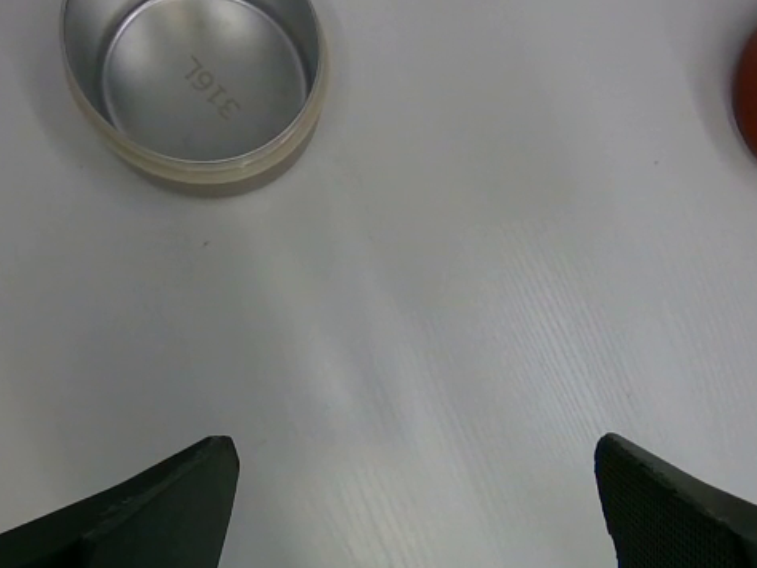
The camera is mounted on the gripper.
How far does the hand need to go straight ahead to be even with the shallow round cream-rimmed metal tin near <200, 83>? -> Approximately 0.233 m.
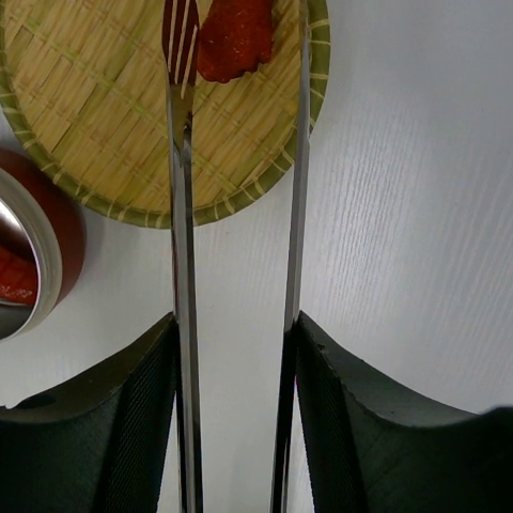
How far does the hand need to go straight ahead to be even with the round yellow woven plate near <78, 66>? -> Approximately 0.146 m.
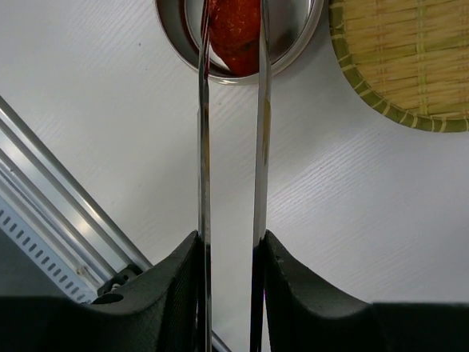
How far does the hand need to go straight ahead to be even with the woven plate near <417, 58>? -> Approximately 0.140 m.
